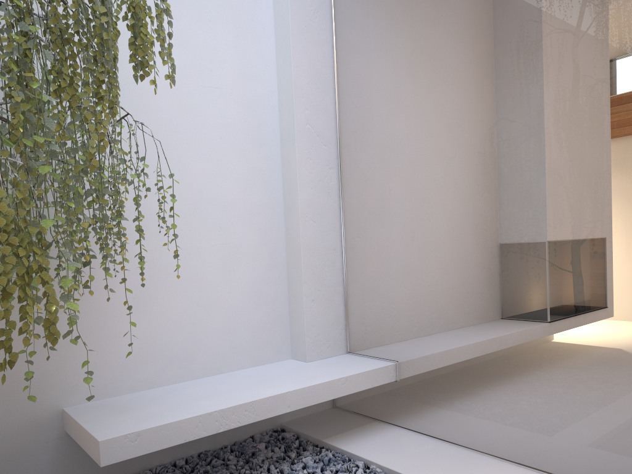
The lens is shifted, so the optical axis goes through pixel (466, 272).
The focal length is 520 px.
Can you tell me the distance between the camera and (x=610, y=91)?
6.61 feet

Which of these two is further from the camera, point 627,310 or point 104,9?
point 627,310

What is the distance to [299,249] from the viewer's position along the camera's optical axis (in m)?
3.13

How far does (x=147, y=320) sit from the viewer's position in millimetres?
2685

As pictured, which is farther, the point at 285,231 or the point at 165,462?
the point at 285,231

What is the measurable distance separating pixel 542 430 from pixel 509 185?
112 centimetres

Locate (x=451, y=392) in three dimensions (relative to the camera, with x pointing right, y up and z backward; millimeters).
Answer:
(-44, -634, -2726)

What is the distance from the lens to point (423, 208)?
2782 mm

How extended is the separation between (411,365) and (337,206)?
1.14m

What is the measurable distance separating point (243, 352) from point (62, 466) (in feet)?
3.14

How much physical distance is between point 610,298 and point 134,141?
2.46m

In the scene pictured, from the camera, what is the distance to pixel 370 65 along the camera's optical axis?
3014 millimetres

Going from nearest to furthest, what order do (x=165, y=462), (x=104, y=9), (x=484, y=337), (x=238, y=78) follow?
1. (x=104, y=9)
2. (x=484, y=337)
3. (x=165, y=462)
4. (x=238, y=78)

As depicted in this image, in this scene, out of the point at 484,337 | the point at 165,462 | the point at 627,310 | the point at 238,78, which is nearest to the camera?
the point at 627,310

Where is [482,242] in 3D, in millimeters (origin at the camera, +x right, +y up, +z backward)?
(98, 142, -2512)

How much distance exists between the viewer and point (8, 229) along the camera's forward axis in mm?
1142

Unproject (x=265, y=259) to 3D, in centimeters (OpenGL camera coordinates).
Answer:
(-119, 8, -314)

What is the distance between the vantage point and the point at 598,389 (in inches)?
84.0

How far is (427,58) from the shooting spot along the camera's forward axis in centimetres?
269

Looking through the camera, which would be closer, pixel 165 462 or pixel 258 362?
pixel 165 462

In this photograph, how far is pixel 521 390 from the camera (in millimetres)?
2409

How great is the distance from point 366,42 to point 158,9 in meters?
1.49

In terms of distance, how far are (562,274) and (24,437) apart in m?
2.50
